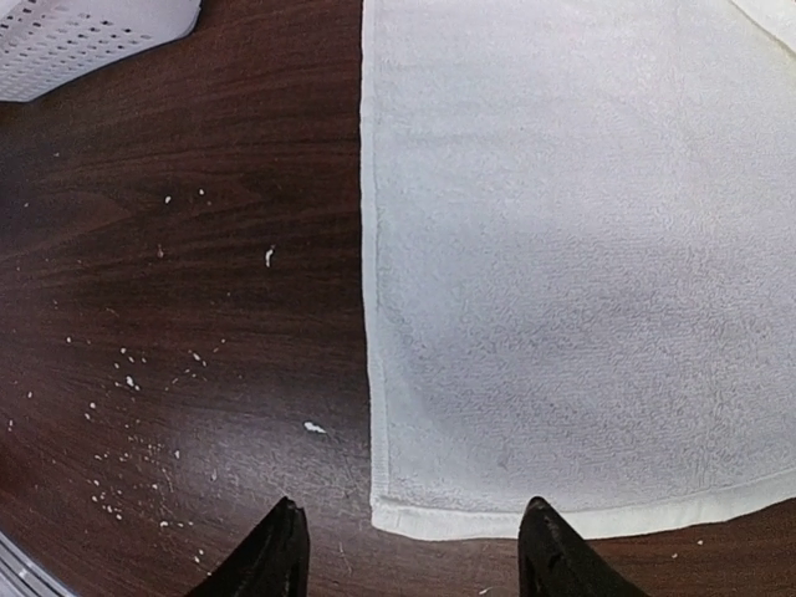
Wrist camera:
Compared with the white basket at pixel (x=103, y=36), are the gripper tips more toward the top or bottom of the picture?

Bottom

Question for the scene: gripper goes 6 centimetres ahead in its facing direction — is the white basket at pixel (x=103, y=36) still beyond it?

Yes

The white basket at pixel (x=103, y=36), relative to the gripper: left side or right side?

Left

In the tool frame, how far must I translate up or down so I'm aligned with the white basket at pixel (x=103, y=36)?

Up: 14.8 centimetres

